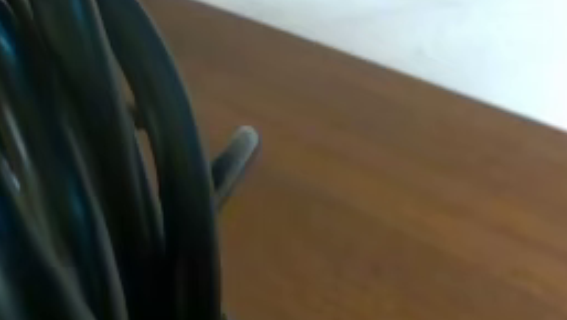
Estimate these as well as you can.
depth from camera for the point at (329, 60)
70.2 centimetres
What depth would a depth sensor at the camera report for the point at (347, 93)?
66.9 centimetres
I'd like the distance from the camera to the point at (482, 54).
60.6 centimetres
Would you say the point at (435, 96) or the point at (497, 239) is farther from the camera?
the point at (435, 96)
please estimate depth for the point at (548, 51)
56.5 centimetres
